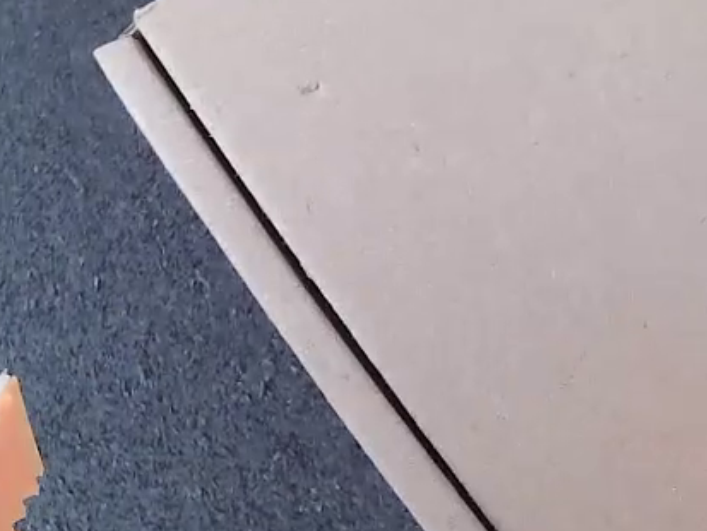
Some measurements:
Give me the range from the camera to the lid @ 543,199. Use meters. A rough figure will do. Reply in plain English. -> Relative to the camera, the lid @ 543,199 sits at a depth of 0.12m.
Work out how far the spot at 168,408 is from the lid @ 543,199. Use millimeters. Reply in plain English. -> The actual distance between the spot at 168,408 and the lid @ 543,199 is close to 120mm.
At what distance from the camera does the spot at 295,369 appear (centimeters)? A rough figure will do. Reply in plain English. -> The distance between the lens and the spot at 295,369 is 21cm.
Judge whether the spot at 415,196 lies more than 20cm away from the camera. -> no
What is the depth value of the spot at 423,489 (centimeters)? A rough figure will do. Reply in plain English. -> From the viewpoint of this photo, the spot at 423,489 is 11cm away.
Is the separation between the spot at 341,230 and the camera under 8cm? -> no
